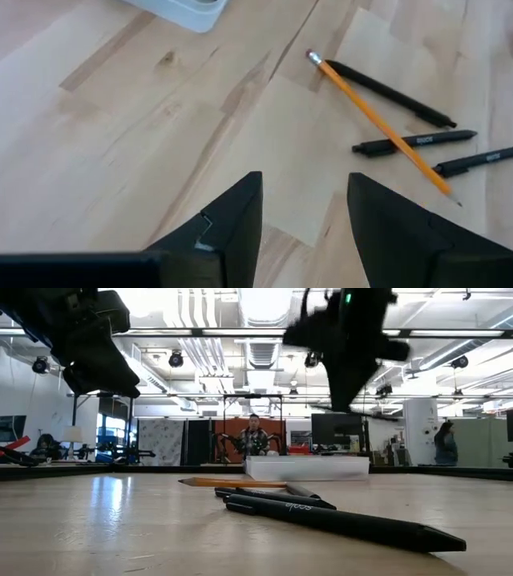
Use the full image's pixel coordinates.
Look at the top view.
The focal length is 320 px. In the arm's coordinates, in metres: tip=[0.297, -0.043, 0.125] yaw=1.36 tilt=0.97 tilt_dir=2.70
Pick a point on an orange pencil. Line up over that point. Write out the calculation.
Orange pencil: pixel (383, 127)
Where the gripper would land: (231, 260)
Error right in the image ≈ 0.121 m
Error up in the image ≈ 0.114 m
Image right, in the arm's axes = (cos(yaw), sin(yaw)) = (cos(1.36), sin(1.36)) = (0.209, 0.978)
Image up, in the arm's axes = (-sin(yaw), cos(yaw)) = (-0.978, 0.209)
Move = error right × image right + error up × image up = 0.121 × (0.209, 0.978) + 0.114 × (-0.978, 0.209) = (-0.086, 0.142) m
Goal = tip + move = (0.297, -0.043) + (-0.086, 0.142) = (0.211, 0.099) m
Distance to move = √((-0.086)² + 0.142²) = 0.166 m
Lined up before moving (within 0.02 m)? 0.166 ≥ 0.02, so no
